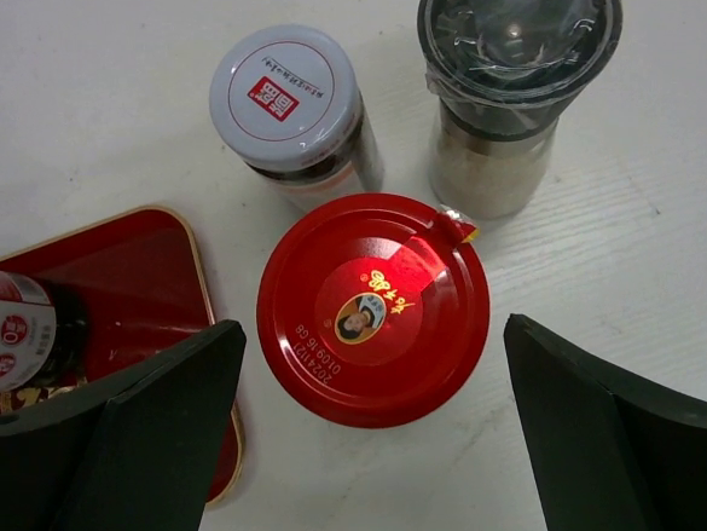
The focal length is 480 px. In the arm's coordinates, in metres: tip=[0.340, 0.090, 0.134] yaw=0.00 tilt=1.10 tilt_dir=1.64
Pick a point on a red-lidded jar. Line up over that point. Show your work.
Red-lidded jar: at (372, 289)
Spot straight below the gripper: (372, 328)
Gap right in the image ≈ 0.003 m
Gap up in the image ≈ 0.008 m
Image right, in the arm's axes = (cos(yaw), sin(yaw)) = (cos(0.00), sin(0.00)) = (1.000, 0.000)
Image up, in the arm's axes = (-sin(yaw), cos(yaw)) = (0.000, 1.000)
Move = gap right × image right + gap up × image up = 0.003 × (1.000, 0.000) + 0.008 × (0.000, 1.000) = (0.003, 0.008) m
Goal = tip + move = (0.340, 0.090) + (0.003, 0.008) = (0.343, 0.098) m
Length of the move = √(0.003² + 0.008²) = 0.009 m
Already lined up (within 0.02 m)? 0.009 < 0.02, so yes
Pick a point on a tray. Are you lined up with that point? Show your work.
Tray: at (139, 276)
Spot straight below the gripper: (372, 328)
Gap right in the image ≈ -0.161 m
Gap up in the image ≈ 0.045 m
Image right, in the arm's axes = (cos(yaw), sin(yaw)) = (cos(0.00), sin(0.00)) = (1.000, 0.000)
Image up, in the arm's axes = (-sin(yaw), cos(yaw)) = (0.000, 1.000)
Move = gap right × image right + gap up × image up = -0.161 × (1.000, 0.000) + 0.045 × (0.000, 1.000) = (-0.161, 0.045) m
Goal = tip + move = (0.340, 0.090) + (-0.161, 0.045) = (0.179, 0.135) m
Length of the move = √((-0.161)² + 0.045²) = 0.167 m
Lined up (within 0.02 m)? 0.167 ≥ 0.02, so no
